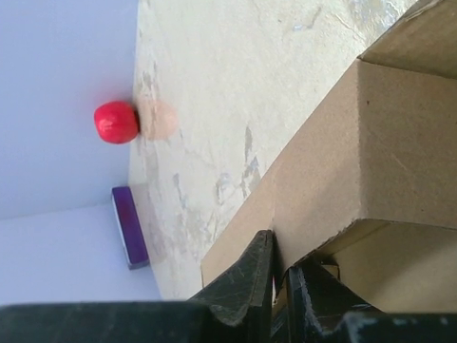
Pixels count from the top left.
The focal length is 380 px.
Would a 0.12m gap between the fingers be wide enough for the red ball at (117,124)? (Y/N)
Y.
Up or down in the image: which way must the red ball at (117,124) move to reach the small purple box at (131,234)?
Down.
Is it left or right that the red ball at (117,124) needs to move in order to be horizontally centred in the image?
Right.
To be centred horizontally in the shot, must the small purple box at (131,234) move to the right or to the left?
Right.
